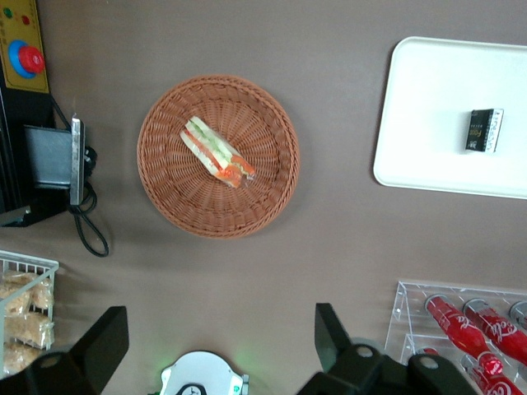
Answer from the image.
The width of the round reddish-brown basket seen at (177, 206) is 11.5 inches.
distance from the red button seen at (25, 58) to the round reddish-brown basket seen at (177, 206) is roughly 13.9 inches
